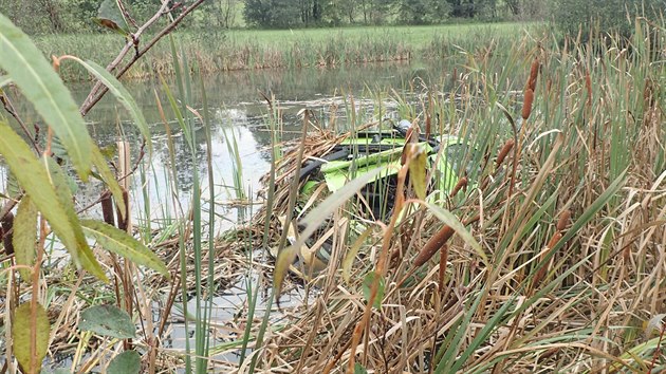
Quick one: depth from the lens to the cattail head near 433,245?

2404 mm

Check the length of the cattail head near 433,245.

140 mm

